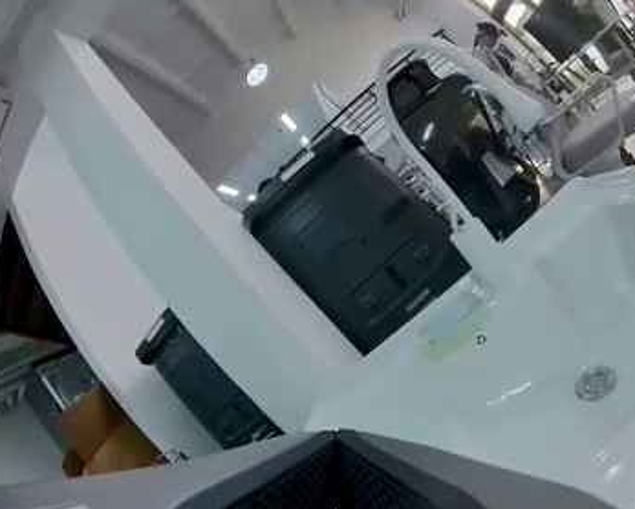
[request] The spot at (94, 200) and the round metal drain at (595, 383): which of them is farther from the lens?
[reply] the spot at (94, 200)
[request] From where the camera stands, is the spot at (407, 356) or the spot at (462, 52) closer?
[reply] the spot at (462, 52)
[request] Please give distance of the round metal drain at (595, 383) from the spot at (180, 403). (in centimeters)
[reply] 139.1 centimeters
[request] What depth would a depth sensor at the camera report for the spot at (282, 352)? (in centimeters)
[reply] 56.8 centimeters
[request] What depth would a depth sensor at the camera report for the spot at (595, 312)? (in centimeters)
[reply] 29.2 centimeters
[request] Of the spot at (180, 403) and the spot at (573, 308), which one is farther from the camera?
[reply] the spot at (180, 403)
